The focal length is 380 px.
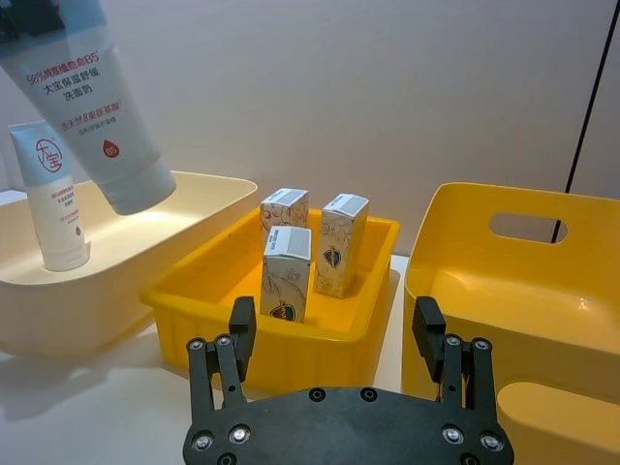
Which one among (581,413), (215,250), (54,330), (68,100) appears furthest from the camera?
(215,250)

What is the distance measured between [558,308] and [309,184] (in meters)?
0.341

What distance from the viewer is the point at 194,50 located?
53.9cm

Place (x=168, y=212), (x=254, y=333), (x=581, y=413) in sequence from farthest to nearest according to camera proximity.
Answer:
(x=168, y=212) > (x=581, y=413) > (x=254, y=333)

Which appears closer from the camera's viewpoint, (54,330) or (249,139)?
(54,330)

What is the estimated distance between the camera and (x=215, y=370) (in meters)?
0.147

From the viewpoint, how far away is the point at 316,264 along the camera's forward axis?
0.411 meters

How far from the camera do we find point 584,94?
15.63 inches

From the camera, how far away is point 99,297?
0.313 meters

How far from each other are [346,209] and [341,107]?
0.176 m

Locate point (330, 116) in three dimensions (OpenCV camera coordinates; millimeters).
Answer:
(25, -153, 502)

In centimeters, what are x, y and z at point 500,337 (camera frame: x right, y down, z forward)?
(9.3, 5.2, 18.6)

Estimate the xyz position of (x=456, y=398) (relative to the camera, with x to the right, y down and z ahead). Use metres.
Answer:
(0.048, 0.056, 0.126)

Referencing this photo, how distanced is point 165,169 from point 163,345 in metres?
0.146

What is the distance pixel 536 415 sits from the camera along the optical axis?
0.284 m

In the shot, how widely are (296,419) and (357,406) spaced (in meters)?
0.019

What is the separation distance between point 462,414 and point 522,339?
9.0cm

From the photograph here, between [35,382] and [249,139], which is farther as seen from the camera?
[249,139]

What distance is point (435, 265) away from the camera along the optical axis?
1.534 feet

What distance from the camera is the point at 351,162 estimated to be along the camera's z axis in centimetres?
51.4

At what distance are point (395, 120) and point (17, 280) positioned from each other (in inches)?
19.43

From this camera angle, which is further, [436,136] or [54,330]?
[436,136]

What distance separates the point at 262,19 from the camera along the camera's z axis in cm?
48.9
